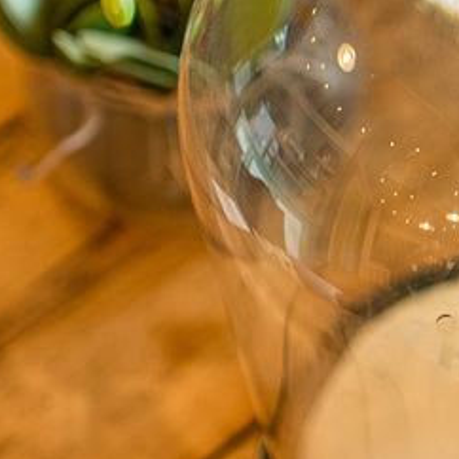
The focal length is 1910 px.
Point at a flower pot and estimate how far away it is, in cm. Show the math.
Pixel: (107, 139)
Edge pixels: (27, 76), (186, 200)
Size in the image = √((186 - 27)² + (200 - 76)²) = 202 px
Physical size ≈ 10.5 cm
Distance from the camera = focal length × physical size / size in the image = 1910 × 10.5 / 202 = 99.3 cm
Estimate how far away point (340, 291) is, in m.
0.900
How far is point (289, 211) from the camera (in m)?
0.866
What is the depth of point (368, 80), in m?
0.862
